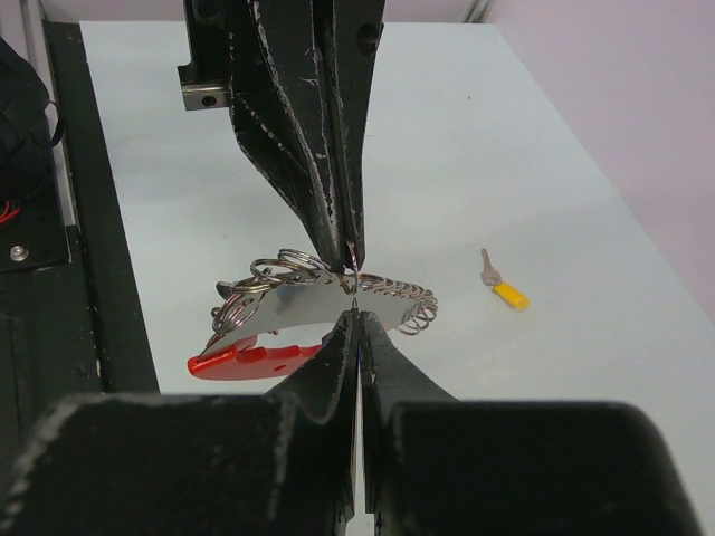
What's the range from the camera to the spot at pixel (554, 101)?
Options: 2.81 m | 1.16 m | 1.81 m | 0.75 m
0.75 m

The spot at pixel (612, 190) or the spot at pixel (659, 514), which one's closer?
Options: the spot at pixel (659, 514) | the spot at pixel (612, 190)
the spot at pixel (659, 514)

Of the spot at pixel (506, 96) and the spot at pixel (439, 239), which sits deeper in the scene?
Options: the spot at pixel (506, 96) | the spot at pixel (439, 239)
the spot at pixel (506, 96)

Taking depth into account, what's the distance between the spot at pixel (439, 239) and the spot at pixel (506, 96)?
Options: 0.34 m | 0.52 m | 0.22 m | 0.15 m
0.34 m

Tell me how far it is between the spot at pixel (612, 190) and the spot at pixel (635, 156).
Options: 0.26 m | 0.55 m | 0.06 m | 0.12 m
0.06 m

Camera-to-spot at pixel (445, 57) range?
Options: 0.36 m | 1.48 m | 0.18 m | 0.73 m
0.73 m

From where this photo was taken, how far away is the spot at pixel (635, 156)?
Options: 0.08 m | 0.17 m | 0.65 m | 0.33 m
0.65 m

